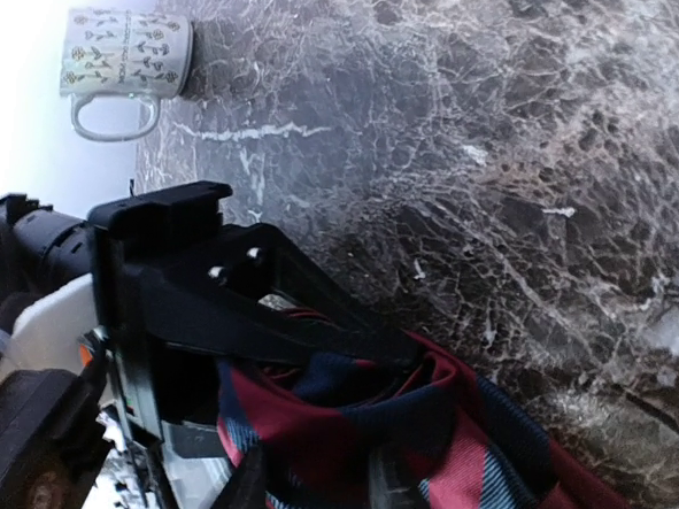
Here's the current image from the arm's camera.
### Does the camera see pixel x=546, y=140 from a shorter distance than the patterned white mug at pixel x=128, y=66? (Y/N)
Y.

